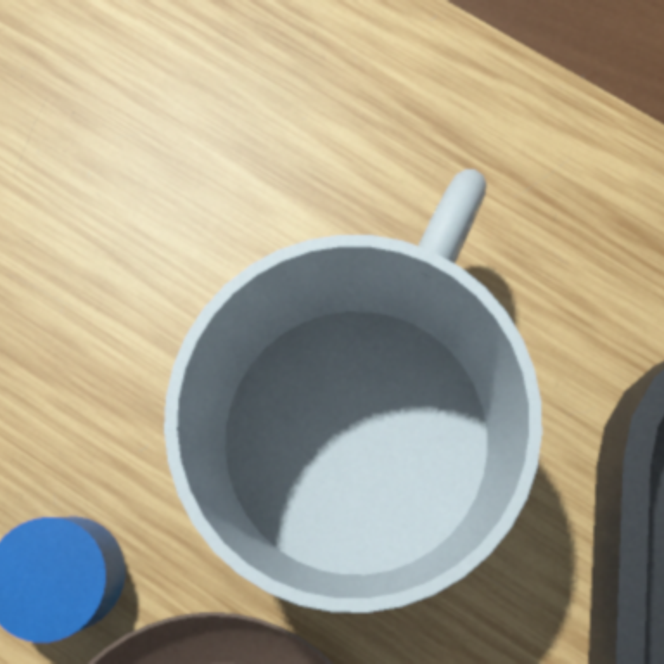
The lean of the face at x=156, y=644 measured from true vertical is 36 degrees.
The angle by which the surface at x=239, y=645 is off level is 47 degrees.
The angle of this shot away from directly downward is 11 degrees.
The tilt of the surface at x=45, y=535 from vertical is 90 degrees.
